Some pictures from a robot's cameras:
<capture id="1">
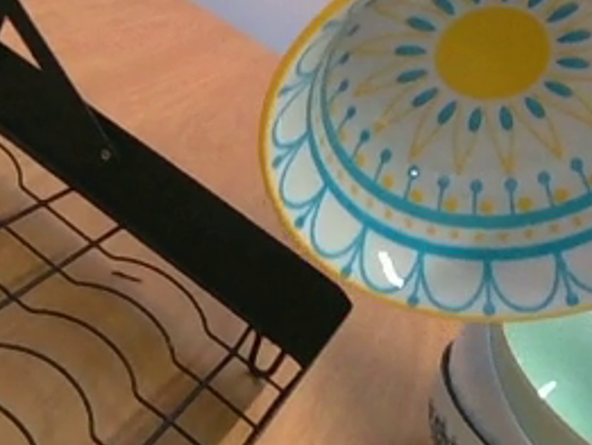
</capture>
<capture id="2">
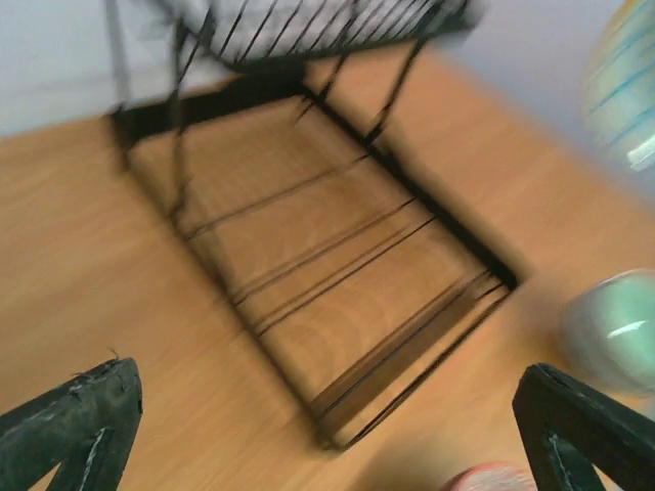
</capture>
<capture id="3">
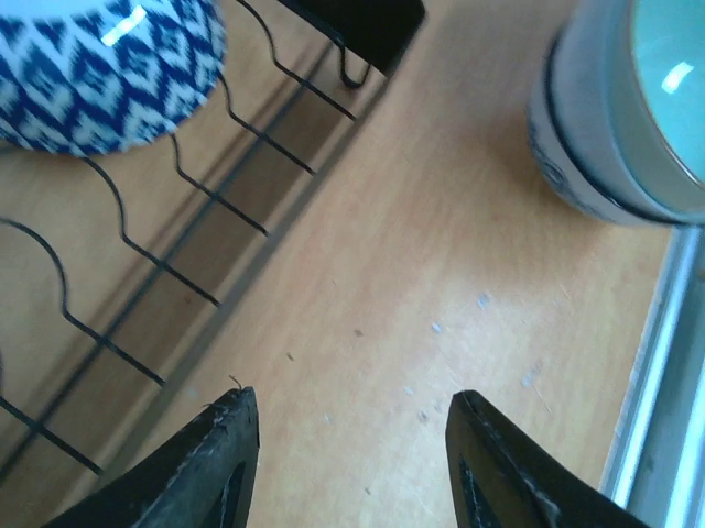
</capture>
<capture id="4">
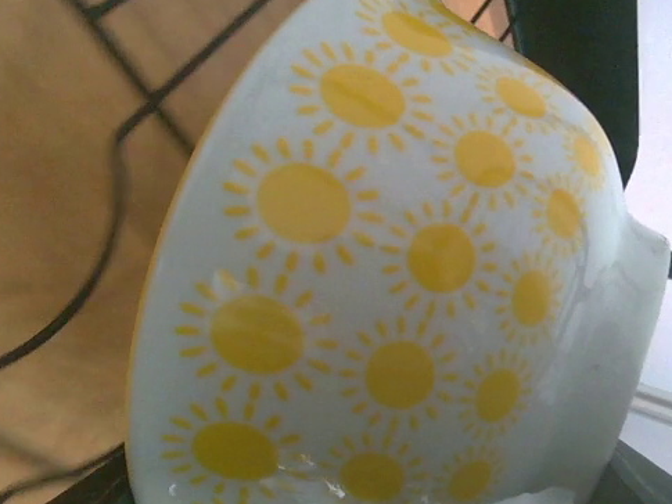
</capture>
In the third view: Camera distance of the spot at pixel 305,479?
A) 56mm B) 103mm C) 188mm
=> C
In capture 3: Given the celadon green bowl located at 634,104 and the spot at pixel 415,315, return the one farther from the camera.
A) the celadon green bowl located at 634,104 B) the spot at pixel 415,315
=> B
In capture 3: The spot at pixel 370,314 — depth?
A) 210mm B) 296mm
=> A
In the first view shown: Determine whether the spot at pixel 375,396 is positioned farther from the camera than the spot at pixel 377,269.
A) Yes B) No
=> A
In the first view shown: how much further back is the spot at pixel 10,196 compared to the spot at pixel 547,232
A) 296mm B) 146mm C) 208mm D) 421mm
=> C
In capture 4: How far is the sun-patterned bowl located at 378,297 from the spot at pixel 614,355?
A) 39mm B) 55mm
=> A
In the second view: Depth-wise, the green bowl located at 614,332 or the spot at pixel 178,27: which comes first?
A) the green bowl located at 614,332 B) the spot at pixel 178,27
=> B
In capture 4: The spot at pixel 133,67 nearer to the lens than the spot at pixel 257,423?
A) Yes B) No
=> B
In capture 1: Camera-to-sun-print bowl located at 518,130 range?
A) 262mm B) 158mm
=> A
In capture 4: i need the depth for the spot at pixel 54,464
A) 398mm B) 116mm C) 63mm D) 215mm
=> B
